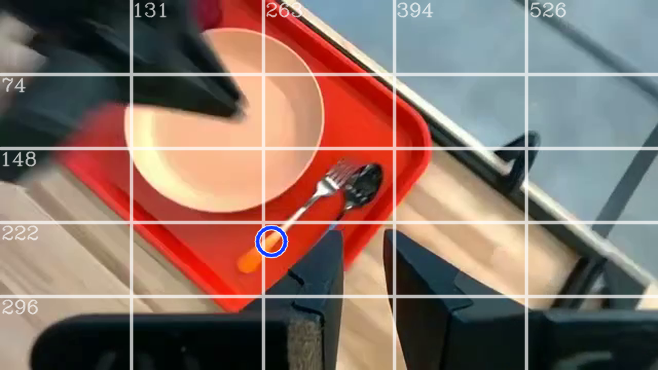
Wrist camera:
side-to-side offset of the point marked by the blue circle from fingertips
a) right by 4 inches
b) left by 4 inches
b
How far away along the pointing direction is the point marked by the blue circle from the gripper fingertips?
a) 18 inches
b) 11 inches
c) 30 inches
b
